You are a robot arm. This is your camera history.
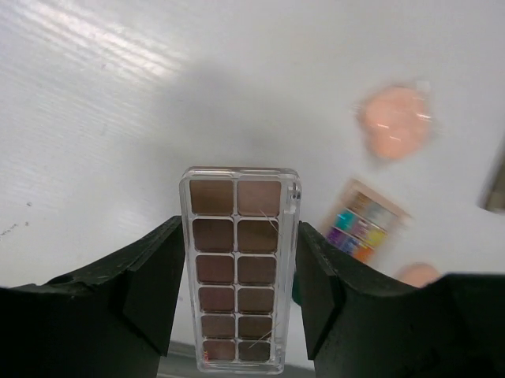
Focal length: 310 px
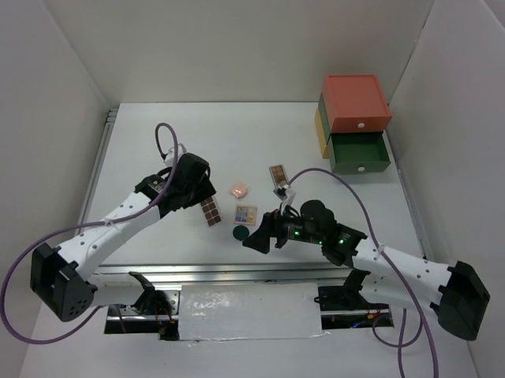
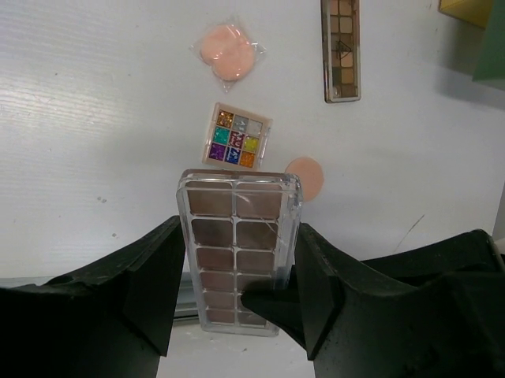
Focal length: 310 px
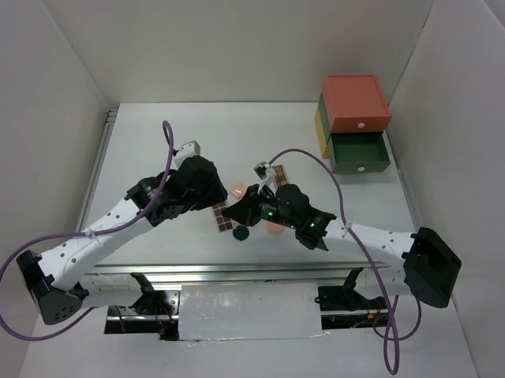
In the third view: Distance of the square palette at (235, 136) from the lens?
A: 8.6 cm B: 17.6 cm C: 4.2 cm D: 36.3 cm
D
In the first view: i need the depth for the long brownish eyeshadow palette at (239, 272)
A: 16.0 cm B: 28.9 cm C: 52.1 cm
A
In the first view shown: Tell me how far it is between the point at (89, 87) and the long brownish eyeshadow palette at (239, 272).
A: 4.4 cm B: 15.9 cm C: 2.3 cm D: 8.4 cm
B
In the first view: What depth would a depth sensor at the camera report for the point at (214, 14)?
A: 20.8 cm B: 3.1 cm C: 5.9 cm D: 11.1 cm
A
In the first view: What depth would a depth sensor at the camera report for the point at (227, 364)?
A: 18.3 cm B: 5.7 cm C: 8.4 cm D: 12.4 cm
A
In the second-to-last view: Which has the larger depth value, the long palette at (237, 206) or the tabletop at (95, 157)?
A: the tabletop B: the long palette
A
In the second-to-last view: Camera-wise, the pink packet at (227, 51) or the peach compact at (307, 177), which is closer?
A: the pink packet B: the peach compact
A
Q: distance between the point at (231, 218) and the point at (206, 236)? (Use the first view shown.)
1.6 cm
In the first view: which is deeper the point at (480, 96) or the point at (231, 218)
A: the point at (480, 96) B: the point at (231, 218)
A
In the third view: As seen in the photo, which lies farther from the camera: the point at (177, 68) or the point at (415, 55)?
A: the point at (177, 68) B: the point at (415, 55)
B
